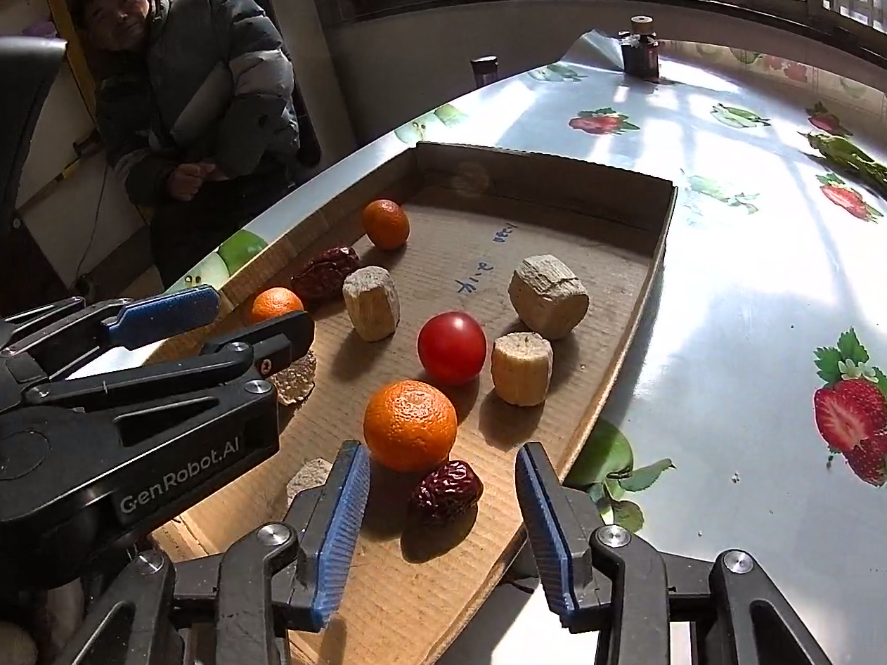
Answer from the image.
[request] Please compare the beige chunk at pixel 549,297 and the wrinkled red date at pixel 447,491 and say which is nearer to the camera.
[reply] The wrinkled red date.
[request] Quick check: the beige chunk at pixel 549,297 wider than 3.4 in? Return a boolean.
[reply] False
[request] What's the camera's distance to the dark jacket in inches?
[reply] Around 29.6 in.
[request] Say the depth of the small jar at pixel 639,43. I need it in inches.
[reply] Around 18.4 in.
